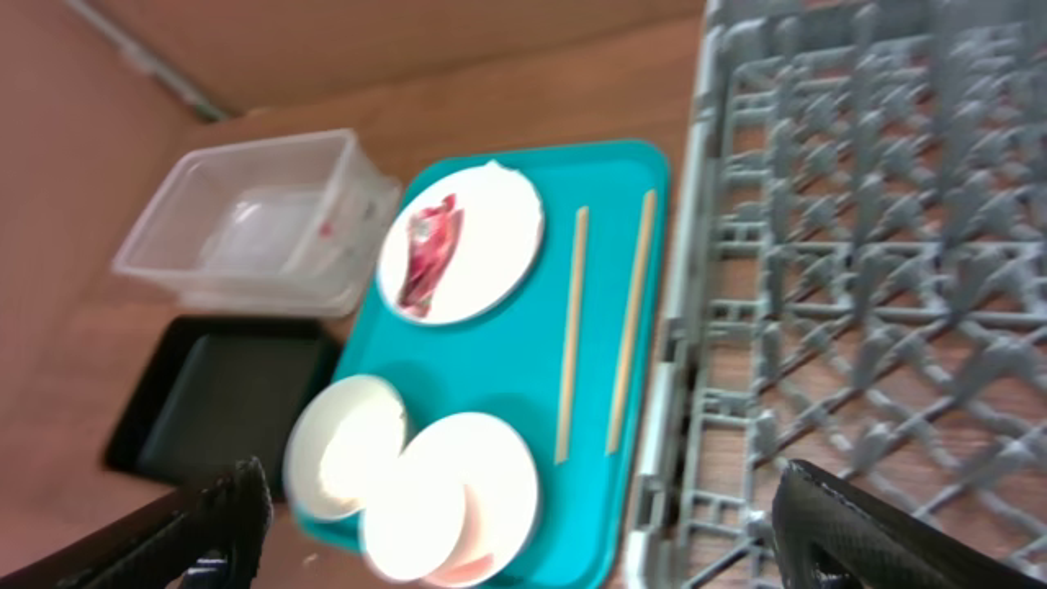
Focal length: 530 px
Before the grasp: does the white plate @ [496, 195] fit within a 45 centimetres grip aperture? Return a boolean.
True
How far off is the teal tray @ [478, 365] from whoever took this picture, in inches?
19.2 inches.
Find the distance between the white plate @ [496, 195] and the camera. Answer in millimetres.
559 millimetres.
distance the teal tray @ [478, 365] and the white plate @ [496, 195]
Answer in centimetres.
18.4 centimetres.
